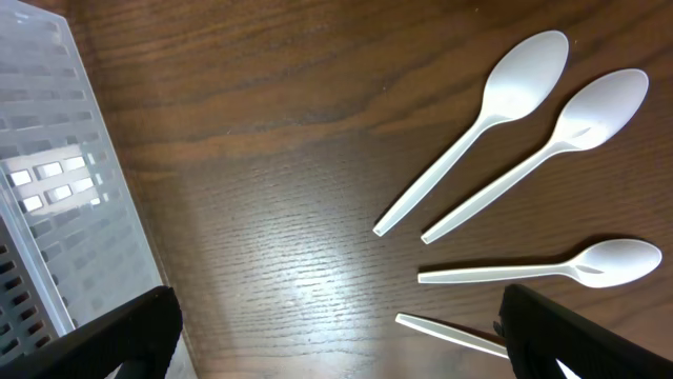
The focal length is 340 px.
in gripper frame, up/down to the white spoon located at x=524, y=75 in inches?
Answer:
Moving 1.9 inches up aligns it.
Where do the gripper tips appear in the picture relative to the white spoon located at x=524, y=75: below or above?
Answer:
In the picture, the gripper tips are below the white spoon located at x=524, y=75.
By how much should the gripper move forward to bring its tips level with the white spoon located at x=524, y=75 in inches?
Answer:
5.7 inches from the fingertips.
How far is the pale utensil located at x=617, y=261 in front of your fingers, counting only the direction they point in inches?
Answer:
4.8 inches forward.
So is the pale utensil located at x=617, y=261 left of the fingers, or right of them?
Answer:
It's right for the pale utensil located at x=617, y=261.
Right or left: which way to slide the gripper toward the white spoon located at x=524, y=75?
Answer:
That's right.
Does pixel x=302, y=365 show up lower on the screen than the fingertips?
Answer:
Yes.
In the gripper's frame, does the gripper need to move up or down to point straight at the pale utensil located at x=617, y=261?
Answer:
Move the gripper down.
